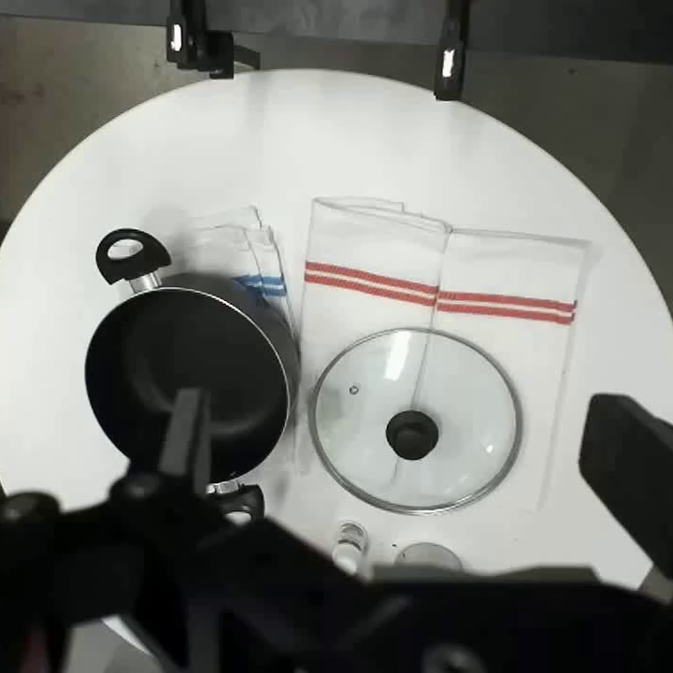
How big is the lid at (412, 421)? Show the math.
True size: about 24.8 cm
Edge pixels: (310, 421), (519, 421)
Size in the image = 519 - 310 = 209 px
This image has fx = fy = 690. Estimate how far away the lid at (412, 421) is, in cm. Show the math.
Distance = focal length * true size / size in the image = 690 * 24.8 / 209 = 81.9 cm
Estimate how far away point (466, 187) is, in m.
0.724
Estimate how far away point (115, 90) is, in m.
1.524
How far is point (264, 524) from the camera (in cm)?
9.9
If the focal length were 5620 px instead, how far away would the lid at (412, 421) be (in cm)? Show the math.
Distance = focal length * true size / size in the image = 5620 * 24.8 / 209 = 666.9 cm
